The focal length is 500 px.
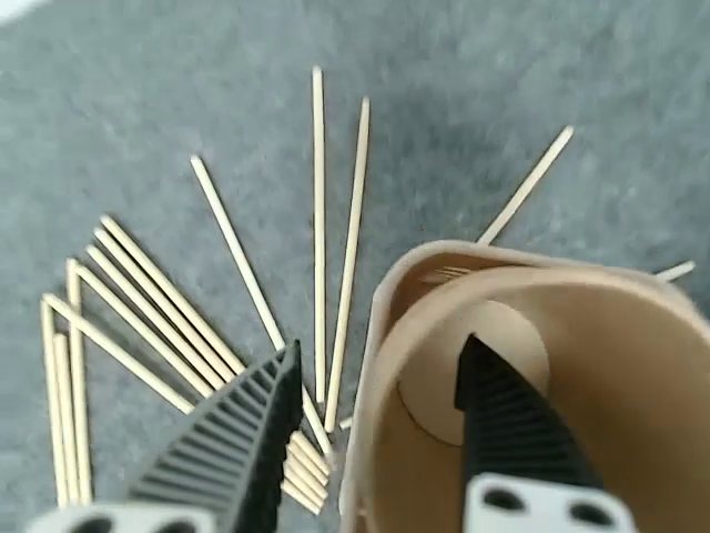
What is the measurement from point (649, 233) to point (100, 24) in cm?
32.5

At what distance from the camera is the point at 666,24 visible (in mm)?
268

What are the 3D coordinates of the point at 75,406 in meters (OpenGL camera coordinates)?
(-0.147, -0.081, -0.280)

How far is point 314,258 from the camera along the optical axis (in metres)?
0.28

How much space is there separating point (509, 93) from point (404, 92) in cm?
5.6

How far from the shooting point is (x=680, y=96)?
263mm

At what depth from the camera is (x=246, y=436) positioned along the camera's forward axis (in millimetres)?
93

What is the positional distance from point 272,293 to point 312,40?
0.477 ft

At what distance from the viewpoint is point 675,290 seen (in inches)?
9.74

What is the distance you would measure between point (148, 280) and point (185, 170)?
2.57 inches

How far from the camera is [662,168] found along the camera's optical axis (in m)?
0.26

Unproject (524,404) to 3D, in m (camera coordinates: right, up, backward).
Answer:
(0.036, -0.028, -0.099)

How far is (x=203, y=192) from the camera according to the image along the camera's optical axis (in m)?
0.28

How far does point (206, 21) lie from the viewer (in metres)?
0.29

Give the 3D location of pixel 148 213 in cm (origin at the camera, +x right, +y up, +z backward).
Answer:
(-11.0, 2.7, -28.7)

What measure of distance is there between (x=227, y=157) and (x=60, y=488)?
0.20 metres

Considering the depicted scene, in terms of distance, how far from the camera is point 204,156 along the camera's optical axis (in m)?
0.29

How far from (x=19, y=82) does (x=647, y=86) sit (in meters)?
0.35
